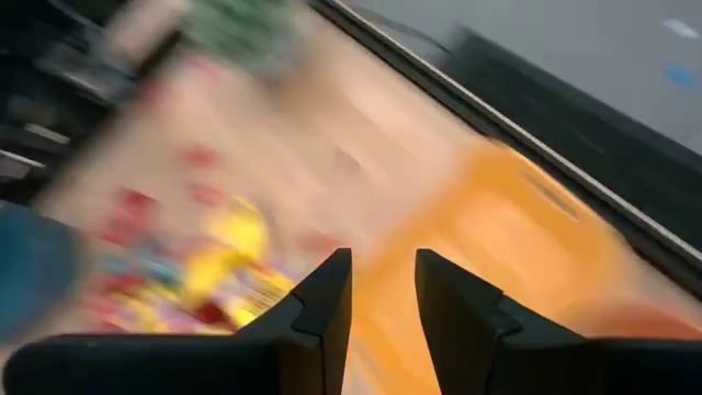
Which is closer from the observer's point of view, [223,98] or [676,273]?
[676,273]

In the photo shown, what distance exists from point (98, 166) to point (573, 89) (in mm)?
704

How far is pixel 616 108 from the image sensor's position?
0.368 metres

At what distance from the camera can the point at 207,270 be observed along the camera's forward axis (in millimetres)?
433

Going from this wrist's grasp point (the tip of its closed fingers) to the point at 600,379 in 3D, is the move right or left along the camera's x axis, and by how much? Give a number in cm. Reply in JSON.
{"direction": "right", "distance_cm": 1.6}

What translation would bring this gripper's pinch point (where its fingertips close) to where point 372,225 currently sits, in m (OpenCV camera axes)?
(0.011, 0.009, 0.284)

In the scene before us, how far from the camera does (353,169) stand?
1.386 ft

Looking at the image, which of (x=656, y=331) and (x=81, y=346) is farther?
(x=656, y=331)

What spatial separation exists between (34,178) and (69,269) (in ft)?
0.613

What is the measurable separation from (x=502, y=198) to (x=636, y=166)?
12.8 centimetres

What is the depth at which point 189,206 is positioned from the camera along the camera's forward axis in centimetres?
49.4

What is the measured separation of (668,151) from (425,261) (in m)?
0.369

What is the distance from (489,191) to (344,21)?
315mm

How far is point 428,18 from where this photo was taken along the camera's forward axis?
18.48 inches

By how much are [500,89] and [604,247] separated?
0.215 m

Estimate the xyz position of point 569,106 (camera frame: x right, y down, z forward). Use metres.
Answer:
(0.231, -0.099, 0.376)

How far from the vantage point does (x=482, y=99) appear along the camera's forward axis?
0.394 metres

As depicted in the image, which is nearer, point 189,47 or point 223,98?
point 223,98

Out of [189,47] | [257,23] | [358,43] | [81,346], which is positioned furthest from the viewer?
[189,47]

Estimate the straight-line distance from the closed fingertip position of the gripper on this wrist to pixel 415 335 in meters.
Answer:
0.262

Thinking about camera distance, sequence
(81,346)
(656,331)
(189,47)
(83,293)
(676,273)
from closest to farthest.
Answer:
(81,346) < (656,331) < (676,273) < (83,293) < (189,47)

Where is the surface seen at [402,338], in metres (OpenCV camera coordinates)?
(0.048, 0.134, 0.343)

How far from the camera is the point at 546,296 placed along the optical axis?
0.310 m

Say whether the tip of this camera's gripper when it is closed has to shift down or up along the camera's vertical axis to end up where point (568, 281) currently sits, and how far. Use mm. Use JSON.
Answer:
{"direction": "down", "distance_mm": 52}

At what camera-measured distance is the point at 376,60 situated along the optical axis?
1.495ft

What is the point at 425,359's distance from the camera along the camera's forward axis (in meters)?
0.330

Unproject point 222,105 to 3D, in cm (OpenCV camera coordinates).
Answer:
(-19.5, -14.1, 53.1)
